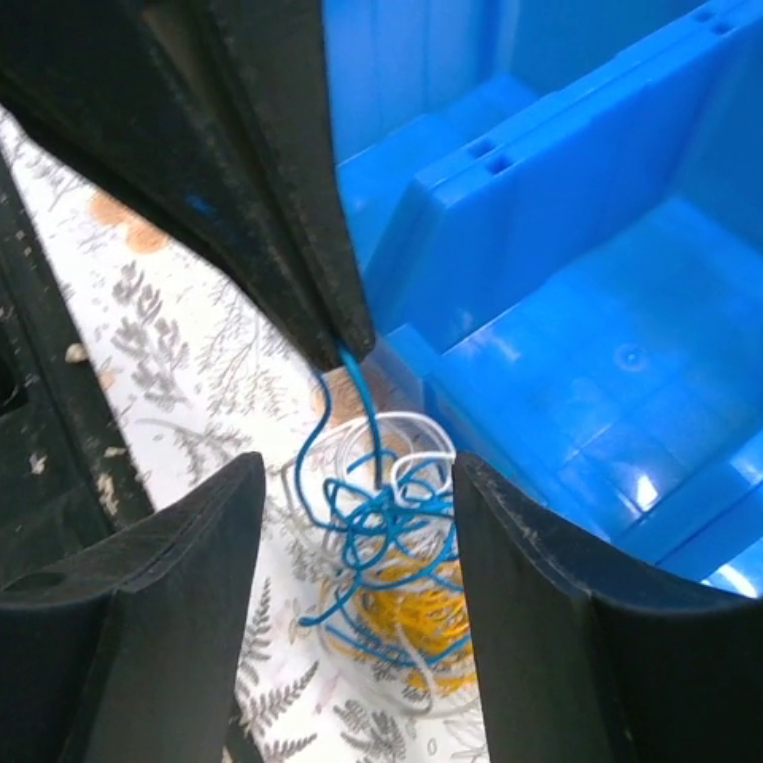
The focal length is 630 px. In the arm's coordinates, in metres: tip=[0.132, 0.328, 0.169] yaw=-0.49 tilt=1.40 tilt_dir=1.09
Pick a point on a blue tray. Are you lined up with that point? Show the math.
Blue tray: at (608, 207)
Where the gripper would land if lowered straight down: (385, 597)
Offset right in the image: about 0.123 m
Offset up in the image: about 0.190 m
Image right, in the arm's axes = (cos(yaw), sin(yaw)) = (cos(-0.49), sin(-0.49)) = (0.882, -0.471)
Image up, in the arm's axes = (-sin(yaw), cos(yaw)) = (0.471, 0.882)
Move = offset right * image right + offset up * image up = 0.123 * (0.882, -0.471) + 0.190 * (0.471, 0.882) = (0.198, 0.110) m
Target = tip + move = (0.132, 0.328) + (0.198, 0.110) = (0.330, 0.438) m
Distance to move = sqrt(0.198^2 + 0.110^2) = 0.227 m
Lined up (within 0.02 m)? 0.227 >= 0.02, so no
